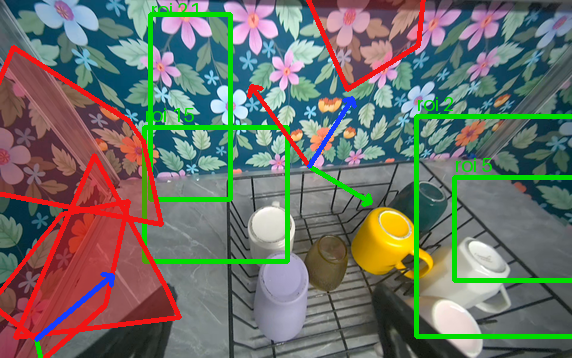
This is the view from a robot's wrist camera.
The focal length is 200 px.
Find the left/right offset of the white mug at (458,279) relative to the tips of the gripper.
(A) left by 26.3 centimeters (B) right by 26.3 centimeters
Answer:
(B) right by 26.3 centimeters
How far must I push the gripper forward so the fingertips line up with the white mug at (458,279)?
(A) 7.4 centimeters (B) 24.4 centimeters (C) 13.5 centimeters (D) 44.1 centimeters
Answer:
(C) 13.5 centimeters
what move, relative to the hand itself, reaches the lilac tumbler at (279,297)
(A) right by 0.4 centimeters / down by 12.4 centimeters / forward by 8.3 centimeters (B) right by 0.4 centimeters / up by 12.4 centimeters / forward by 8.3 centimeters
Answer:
(A) right by 0.4 centimeters / down by 12.4 centimeters / forward by 8.3 centimeters
